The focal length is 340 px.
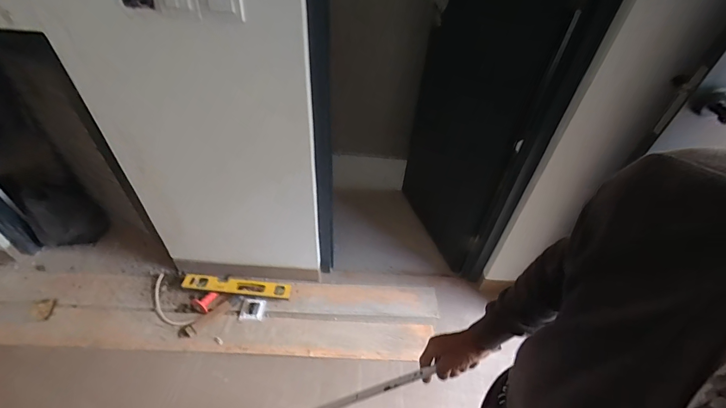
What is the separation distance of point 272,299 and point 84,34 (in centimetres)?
103.1

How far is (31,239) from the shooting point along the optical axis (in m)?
1.465

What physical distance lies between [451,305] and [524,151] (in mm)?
702

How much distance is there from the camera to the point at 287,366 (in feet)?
4.109

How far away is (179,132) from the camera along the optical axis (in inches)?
39.48

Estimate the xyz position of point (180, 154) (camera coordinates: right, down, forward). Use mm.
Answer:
(-569, -154, 1059)

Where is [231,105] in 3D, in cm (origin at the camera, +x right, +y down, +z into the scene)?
(-36.2, -27.0, 93.3)

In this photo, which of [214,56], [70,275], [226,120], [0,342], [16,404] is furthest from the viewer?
[70,275]

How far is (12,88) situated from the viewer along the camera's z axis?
4.033 feet

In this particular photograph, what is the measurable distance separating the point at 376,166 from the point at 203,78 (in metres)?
1.219

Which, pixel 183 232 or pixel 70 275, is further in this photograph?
pixel 70 275

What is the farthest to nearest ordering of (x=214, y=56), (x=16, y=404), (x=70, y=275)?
(x=70, y=275) > (x=16, y=404) > (x=214, y=56)

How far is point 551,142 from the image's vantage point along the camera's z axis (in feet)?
3.531

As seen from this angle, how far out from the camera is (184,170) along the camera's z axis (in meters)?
1.099

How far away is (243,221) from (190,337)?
47.2 cm

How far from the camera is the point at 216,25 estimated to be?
30.05 inches

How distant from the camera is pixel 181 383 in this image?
3.824 ft

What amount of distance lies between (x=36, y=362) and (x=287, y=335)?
33.43 inches

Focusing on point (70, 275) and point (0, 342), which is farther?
point (70, 275)

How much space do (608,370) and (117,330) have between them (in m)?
1.571

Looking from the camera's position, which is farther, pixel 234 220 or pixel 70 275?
pixel 70 275

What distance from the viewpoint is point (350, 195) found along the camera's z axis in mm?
1998

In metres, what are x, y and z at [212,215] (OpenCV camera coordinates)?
(-0.548, 0.043, 1.236)
